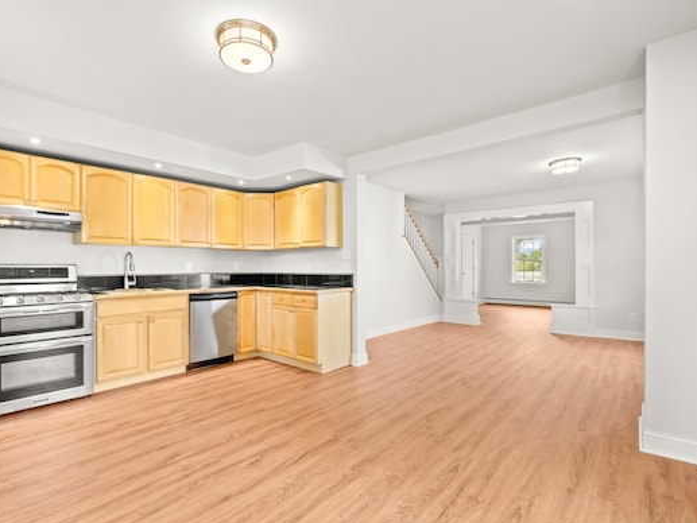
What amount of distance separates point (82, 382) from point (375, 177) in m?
4.44

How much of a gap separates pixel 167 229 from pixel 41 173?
136 centimetres

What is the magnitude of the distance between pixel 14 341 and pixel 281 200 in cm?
337

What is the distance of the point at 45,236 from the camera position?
369 centimetres

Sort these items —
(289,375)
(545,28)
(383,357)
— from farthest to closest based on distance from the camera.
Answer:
1. (383,357)
2. (289,375)
3. (545,28)

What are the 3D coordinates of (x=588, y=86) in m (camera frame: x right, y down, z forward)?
(1.98, -1.46, 3.25)

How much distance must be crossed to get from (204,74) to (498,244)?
11.0 m

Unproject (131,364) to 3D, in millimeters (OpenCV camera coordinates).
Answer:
(-2317, 1097, 3776)

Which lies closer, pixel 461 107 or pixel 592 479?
pixel 592 479

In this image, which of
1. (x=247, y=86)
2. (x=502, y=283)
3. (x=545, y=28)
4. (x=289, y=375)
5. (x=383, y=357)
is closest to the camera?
(x=545, y=28)

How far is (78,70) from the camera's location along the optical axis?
2627 mm

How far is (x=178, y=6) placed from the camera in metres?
2.03

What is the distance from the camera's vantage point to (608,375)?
14.9 feet

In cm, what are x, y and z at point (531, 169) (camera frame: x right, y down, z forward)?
(280, -143, 596)

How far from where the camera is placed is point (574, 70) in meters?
2.98

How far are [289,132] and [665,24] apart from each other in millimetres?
3094

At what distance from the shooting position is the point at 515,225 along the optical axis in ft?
38.6

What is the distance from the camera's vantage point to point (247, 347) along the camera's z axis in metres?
4.95

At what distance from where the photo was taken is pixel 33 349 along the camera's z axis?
311 centimetres

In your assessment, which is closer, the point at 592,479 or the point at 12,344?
the point at 592,479

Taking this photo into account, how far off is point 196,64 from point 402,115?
1.95 metres

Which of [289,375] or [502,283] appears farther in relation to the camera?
[502,283]

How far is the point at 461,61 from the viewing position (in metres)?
2.77
